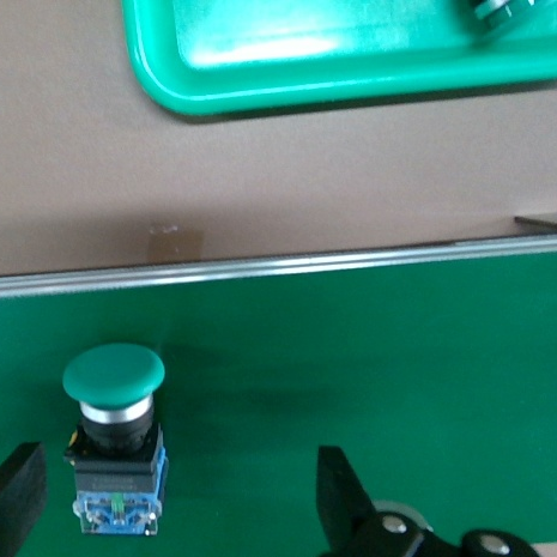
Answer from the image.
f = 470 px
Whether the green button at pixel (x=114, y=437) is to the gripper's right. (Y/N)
N
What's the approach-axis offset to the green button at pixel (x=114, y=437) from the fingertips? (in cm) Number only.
0.6
